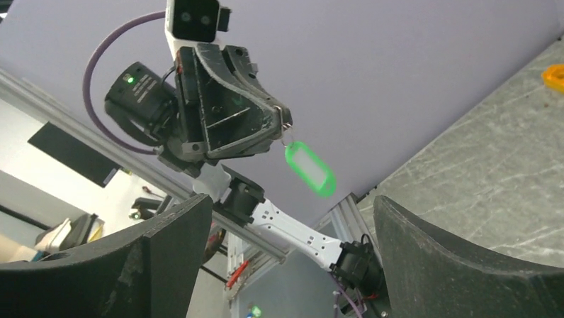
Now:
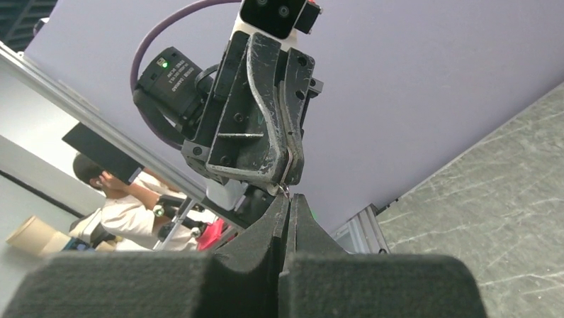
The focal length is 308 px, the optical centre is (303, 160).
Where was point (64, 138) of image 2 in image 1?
[30, 141]
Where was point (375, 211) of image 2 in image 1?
[356, 199]
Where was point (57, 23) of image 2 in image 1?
[14, 20]
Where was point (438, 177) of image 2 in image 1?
[414, 163]
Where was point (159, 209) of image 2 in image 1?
[135, 212]
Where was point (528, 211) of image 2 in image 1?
[497, 188]
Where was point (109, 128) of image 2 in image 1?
[81, 127]
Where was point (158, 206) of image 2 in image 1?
[134, 210]
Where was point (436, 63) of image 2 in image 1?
[407, 53]
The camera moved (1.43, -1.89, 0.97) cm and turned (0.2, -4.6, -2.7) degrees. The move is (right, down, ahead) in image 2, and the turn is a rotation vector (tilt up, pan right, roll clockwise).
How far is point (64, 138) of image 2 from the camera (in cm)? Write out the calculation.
In image 1: (30, 141)
Lens distortion: small
With the camera's turn undone = (30, 141) rotated by (-0.2, 4.6, 2.7) degrees = (72, 132)
Shift in x = 72 - 64 = 8 px, too small to triangulate
Estimated depth ≈ 79.4 cm
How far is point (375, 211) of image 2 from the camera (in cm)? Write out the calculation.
In image 1: (356, 199)
Lens distortion: small
With the camera's turn undone = (356, 199) rotated by (-0.2, 4.6, 2.7) degrees = (380, 204)
Shift in y = 204 - 211 = -7 px, too small to triangulate
Estimated depth ≈ 91.0 cm
